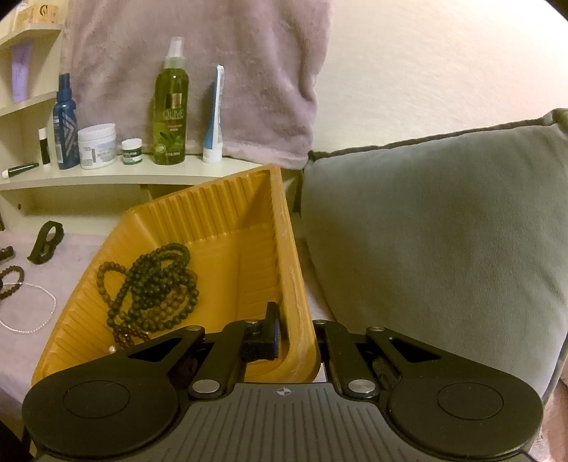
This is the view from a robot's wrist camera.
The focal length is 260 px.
The point at (153, 119) and the point at (402, 230): which one is nearer to the camera?
point at (402, 230)
Where in the image can you see a white jar?
(98, 146)
From the viewpoint of this shot, is the point at (89, 258) under 60 centimetres away?
yes
Range to the cream shelf at (142, 174)? I need it in cm. Digits only.
29.8
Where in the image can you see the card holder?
not in view
The grey pillow at (444, 231) — depth? I need it in cm. Digits only.
17.8
